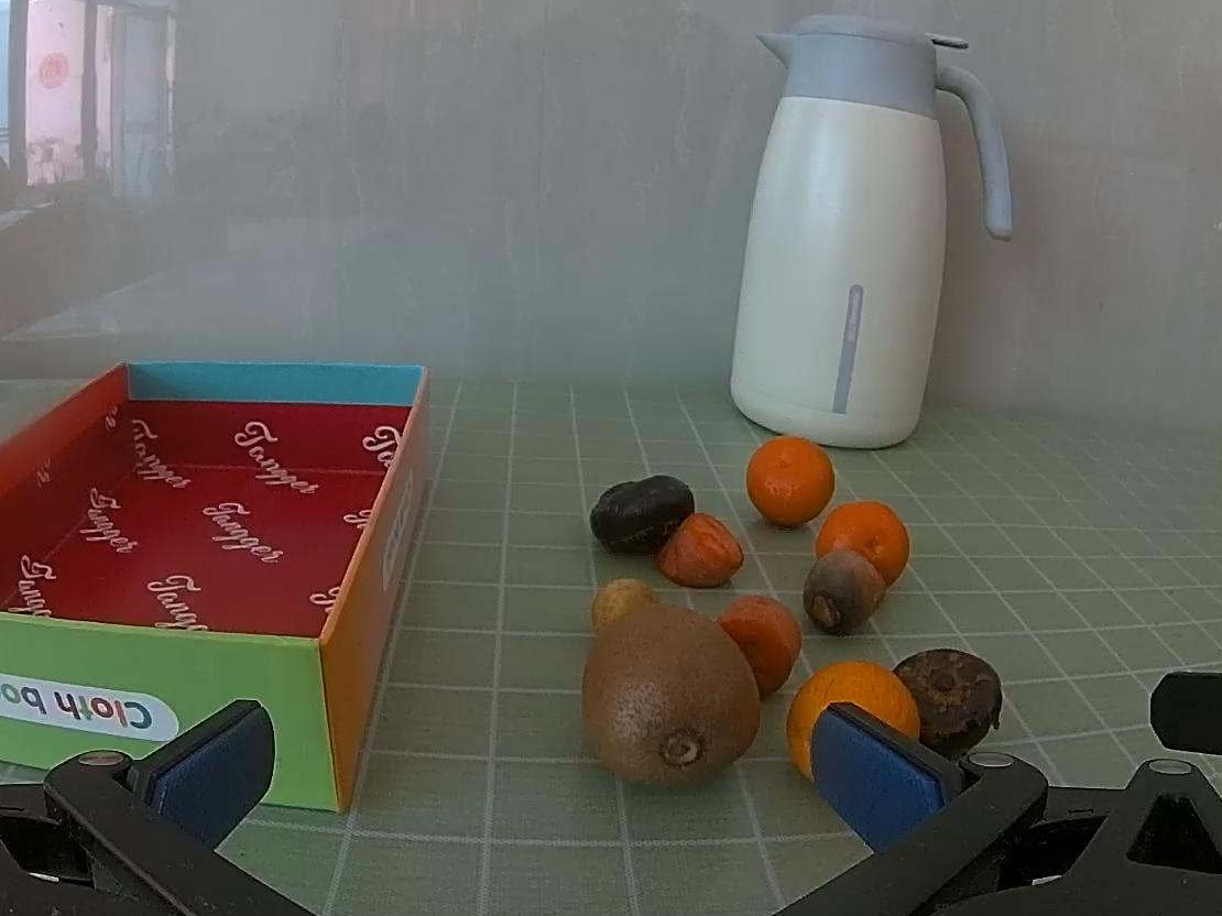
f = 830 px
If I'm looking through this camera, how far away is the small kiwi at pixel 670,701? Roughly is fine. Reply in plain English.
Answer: Somewhere near 212 millimetres.
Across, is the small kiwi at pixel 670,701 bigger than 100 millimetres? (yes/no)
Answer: No.
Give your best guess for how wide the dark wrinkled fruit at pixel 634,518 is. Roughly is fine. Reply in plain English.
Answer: roughly 31 millimetres
